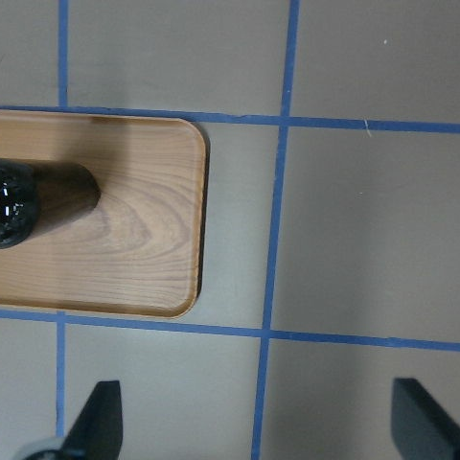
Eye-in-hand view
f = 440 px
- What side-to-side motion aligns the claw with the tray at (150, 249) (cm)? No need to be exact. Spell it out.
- Left by nine centimetres
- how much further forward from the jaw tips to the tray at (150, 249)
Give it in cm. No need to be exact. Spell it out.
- Thirty-four centimetres
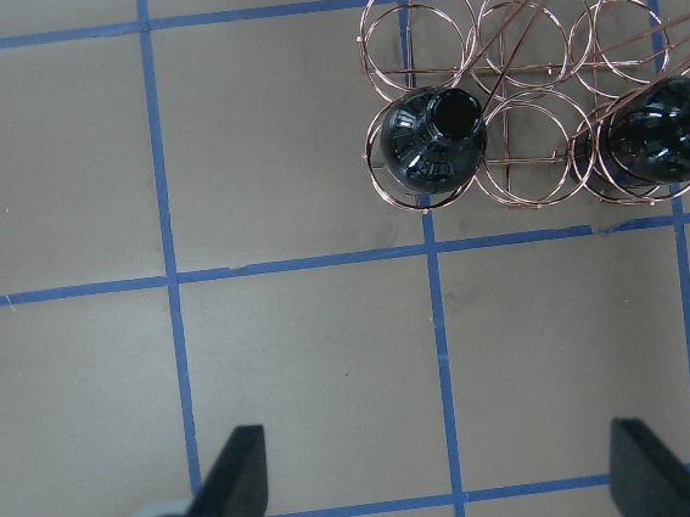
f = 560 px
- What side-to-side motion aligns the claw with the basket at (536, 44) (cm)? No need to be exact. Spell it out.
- Right by twelve centimetres
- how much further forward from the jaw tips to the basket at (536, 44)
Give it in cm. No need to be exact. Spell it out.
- Thirty-eight centimetres
